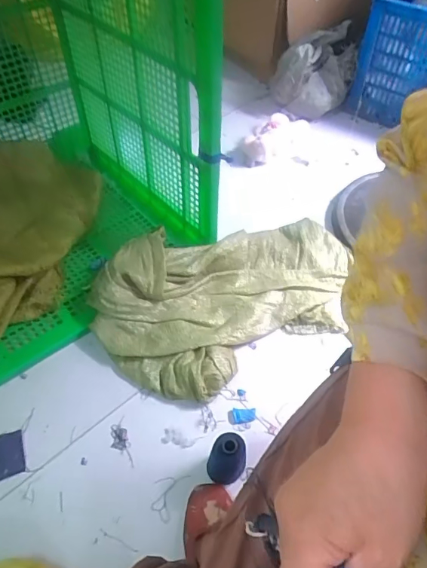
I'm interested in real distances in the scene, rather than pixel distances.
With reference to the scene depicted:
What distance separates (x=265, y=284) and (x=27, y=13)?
788 millimetres

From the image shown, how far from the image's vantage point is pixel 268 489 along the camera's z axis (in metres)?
0.319

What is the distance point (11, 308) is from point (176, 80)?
561 mm

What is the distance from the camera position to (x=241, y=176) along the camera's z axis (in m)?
1.306

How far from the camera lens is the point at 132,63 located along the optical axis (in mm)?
890

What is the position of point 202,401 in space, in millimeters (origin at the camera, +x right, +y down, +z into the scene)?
(-21, 224, 829)

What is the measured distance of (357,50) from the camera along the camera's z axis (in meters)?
1.385

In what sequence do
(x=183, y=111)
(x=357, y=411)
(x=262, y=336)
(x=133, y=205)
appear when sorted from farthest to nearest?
(x=133, y=205) → (x=262, y=336) → (x=183, y=111) → (x=357, y=411)

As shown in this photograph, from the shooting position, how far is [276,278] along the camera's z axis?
38.69 inches

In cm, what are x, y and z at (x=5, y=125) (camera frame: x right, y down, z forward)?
(-51.3, -39.2, 107.9)

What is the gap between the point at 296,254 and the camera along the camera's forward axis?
1052 mm

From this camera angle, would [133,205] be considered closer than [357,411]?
No

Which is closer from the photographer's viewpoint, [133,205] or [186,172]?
[186,172]

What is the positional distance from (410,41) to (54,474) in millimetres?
1429

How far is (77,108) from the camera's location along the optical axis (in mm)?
1184

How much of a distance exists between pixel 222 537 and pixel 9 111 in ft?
3.574

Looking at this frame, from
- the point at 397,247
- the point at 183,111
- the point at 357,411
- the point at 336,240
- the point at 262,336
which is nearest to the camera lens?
the point at 357,411

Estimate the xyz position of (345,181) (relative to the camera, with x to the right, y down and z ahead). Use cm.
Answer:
(41.5, -32.4, 137.7)

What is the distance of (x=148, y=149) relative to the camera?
1028 millimetres

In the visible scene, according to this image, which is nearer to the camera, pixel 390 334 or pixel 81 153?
pixel 390 334

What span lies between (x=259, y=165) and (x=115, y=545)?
1017 mm

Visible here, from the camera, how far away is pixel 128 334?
0.893 metres

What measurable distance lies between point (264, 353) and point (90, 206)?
570mm
